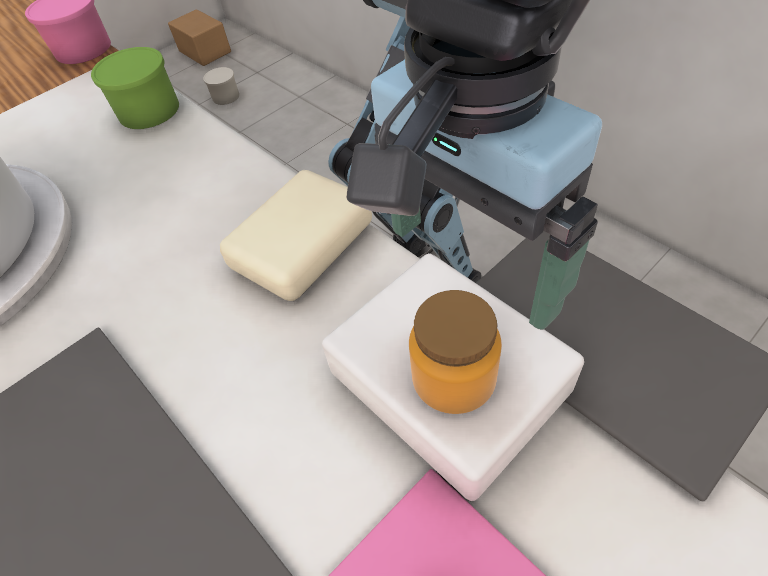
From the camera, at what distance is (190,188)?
803 millimetres

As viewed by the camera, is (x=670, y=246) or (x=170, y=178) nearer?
(x=170, y=178)

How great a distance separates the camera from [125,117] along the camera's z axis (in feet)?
2.93

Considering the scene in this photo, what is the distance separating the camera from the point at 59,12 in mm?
1009

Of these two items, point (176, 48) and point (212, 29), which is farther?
point (176, 48)

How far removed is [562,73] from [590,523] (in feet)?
4.38

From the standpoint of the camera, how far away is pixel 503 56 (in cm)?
21.7

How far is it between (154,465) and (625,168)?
1.45 meters

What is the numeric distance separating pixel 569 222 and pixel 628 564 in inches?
13.60

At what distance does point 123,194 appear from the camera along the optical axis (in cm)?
80.9

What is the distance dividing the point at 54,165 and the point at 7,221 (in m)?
0.22

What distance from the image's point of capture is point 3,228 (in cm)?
68.0

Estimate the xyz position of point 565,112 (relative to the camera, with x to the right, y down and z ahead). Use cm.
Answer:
(8.4, -8.1, 25.3)

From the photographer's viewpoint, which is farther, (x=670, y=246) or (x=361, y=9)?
(x=361, y=9)

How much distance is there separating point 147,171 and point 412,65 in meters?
0.71

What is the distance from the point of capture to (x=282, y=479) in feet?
1.72

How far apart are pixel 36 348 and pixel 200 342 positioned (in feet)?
0.66

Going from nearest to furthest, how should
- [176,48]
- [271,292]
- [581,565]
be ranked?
[581,565], [271,292], [176,48]

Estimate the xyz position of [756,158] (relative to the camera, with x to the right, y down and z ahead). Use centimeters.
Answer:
(86.0, -29.9, 125.9)

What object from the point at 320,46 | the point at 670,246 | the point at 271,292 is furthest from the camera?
the point at 320,46

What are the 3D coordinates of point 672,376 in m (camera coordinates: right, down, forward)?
(0.286, 0.088, 0.541)

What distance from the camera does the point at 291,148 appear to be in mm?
2043

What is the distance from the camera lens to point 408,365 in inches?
20.04
